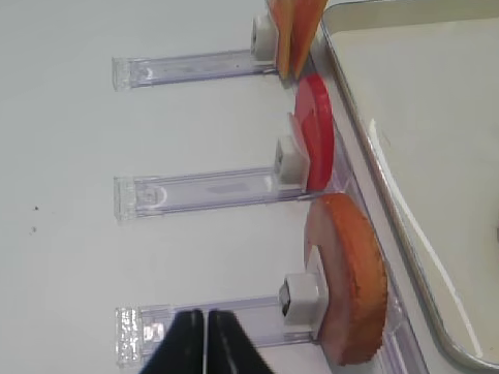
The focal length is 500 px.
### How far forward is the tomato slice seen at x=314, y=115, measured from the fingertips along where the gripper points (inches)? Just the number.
9.3

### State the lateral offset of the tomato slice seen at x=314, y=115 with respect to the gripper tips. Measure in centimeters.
right: 7.7

